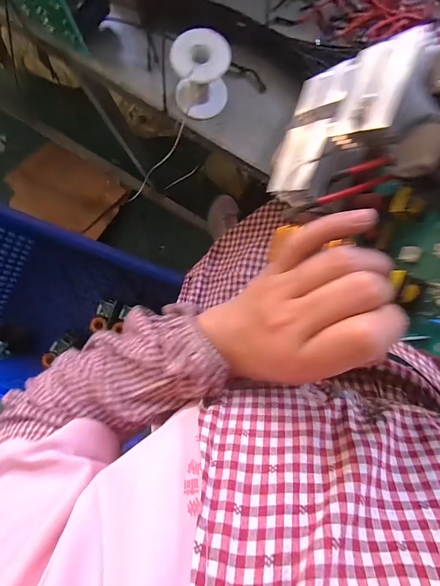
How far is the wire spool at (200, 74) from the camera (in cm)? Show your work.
Edges: (200, 27), (200, 120)
Real size ≈ 10.9 cm
Apparent size = 120 − 27 = 93 px
Focal length ≈ 320 px
Depth = focal length × real size / apparent size = 320 × 10.9 / 93 = 37.5 cm
